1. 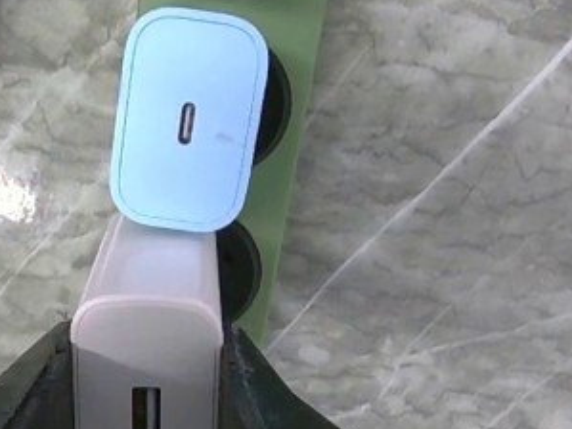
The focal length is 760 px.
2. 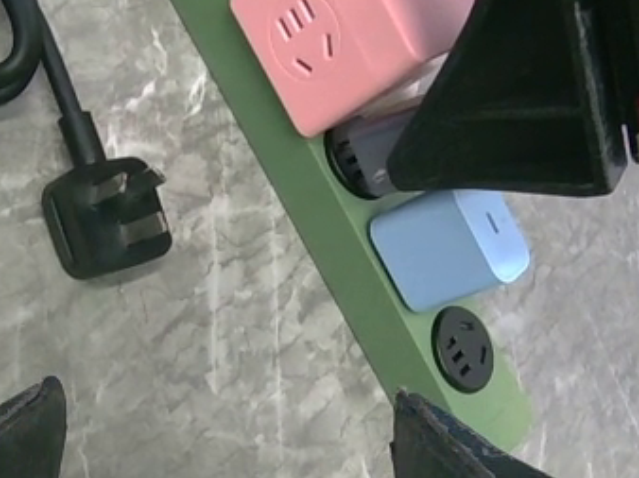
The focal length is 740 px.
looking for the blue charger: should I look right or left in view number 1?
left
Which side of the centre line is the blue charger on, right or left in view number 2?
right
